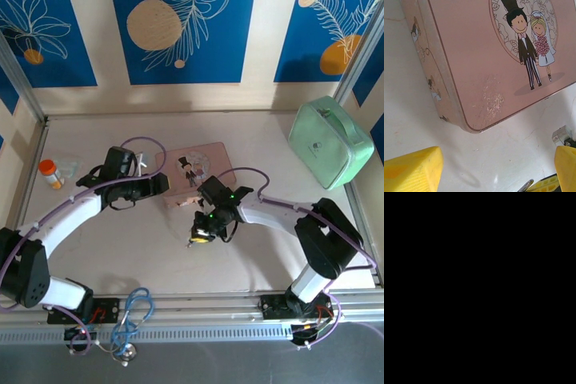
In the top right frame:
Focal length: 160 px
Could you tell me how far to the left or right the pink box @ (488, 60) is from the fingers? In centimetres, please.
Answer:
Best guess: 1.0 centimetres to the left.
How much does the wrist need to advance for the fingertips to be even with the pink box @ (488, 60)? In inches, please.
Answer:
Approximately 3.4 inches.
